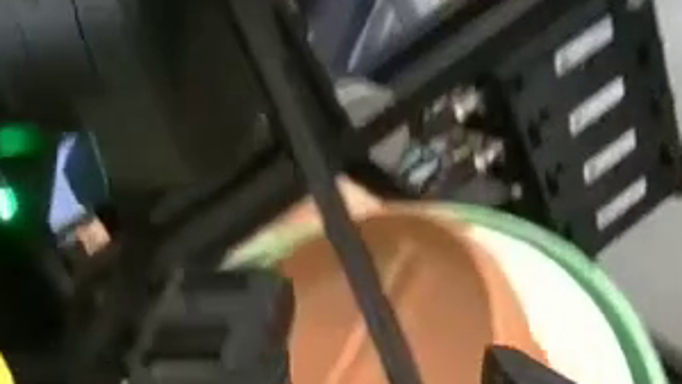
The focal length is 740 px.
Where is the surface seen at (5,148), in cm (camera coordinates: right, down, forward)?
(-8.3, -1.1, 17.9)

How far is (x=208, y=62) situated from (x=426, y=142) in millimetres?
337

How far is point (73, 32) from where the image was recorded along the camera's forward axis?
0.12m

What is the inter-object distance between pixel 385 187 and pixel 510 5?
0.476 feet

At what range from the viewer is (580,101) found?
0.48 m

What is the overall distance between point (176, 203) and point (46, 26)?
364 mm

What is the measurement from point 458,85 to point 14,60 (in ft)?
1.18

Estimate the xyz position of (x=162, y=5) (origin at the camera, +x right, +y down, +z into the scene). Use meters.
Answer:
(-0.030, -0.031, 0.125)

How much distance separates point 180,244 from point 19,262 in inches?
9.92

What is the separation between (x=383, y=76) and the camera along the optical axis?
477 millimetres

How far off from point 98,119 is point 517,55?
1.213 ft

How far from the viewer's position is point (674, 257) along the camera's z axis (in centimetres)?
116.4

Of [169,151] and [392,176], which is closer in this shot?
[169,151]

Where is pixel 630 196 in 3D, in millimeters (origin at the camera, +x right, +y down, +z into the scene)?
(203, 4, 531)

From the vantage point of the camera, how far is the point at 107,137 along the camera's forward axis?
5.30 inches

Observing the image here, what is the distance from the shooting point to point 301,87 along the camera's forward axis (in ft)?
1.36

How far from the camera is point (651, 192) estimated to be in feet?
1.76

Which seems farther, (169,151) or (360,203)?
(360,203)

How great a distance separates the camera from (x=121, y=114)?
131 millimetres

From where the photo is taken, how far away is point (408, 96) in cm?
44.8
